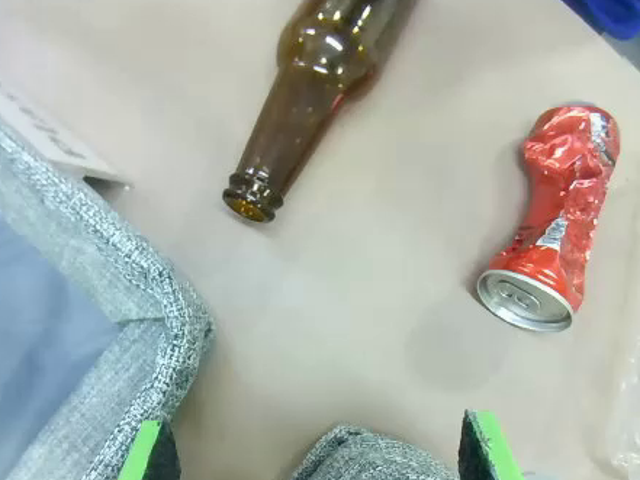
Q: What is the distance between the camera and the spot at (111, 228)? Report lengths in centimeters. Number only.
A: 16.3
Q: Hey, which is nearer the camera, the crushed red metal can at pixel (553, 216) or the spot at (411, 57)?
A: crushed red metal can at pixel (553, 216)
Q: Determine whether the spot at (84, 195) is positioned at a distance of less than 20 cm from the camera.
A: yes
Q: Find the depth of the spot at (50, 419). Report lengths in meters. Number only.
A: 0.221
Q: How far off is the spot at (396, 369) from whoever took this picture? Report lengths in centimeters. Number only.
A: 26.0
